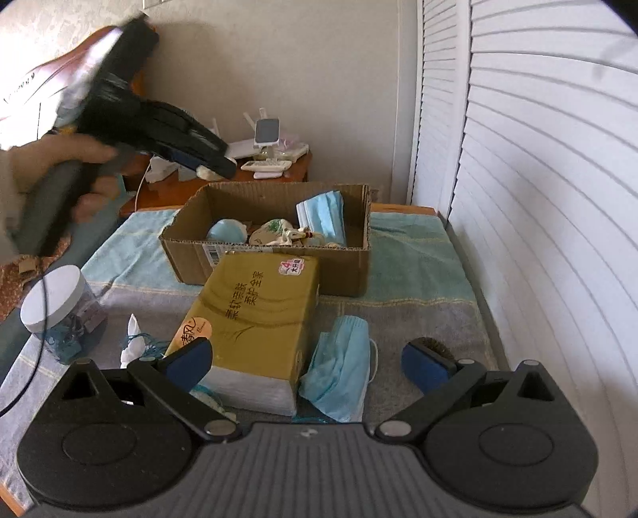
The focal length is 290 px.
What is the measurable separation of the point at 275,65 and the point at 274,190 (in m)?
0.653

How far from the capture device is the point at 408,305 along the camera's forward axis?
0.286 meters

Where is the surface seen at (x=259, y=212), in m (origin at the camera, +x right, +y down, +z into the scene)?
(-0.069, -0.083, 0.403)

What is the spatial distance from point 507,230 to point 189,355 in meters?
0.302

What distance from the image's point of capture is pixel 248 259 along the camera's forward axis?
0.880ft

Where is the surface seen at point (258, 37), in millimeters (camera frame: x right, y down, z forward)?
(-156, -728, 692)

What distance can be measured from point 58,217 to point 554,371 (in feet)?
1.205

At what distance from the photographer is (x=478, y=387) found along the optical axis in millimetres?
74

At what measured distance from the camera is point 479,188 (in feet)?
1.054

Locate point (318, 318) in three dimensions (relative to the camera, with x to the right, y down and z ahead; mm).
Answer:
(9, 44, 283)

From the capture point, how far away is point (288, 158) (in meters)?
0.782

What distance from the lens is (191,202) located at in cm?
35.3

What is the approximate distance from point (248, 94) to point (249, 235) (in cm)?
68.9

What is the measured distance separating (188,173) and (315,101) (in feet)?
1.464

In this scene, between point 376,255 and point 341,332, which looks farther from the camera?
point 376,255

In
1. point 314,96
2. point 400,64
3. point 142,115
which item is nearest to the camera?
point 142,115

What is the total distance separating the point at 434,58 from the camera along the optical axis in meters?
0.525

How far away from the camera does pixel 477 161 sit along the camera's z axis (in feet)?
1.041

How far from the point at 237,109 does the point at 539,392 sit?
102.3 centimetres

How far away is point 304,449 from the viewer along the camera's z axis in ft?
0.169

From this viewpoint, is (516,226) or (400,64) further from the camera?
(400,64)

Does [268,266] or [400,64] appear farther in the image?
[400,64]

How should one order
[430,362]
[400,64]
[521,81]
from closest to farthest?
1. [430,362]
2. [521,81]
3. [400,64]
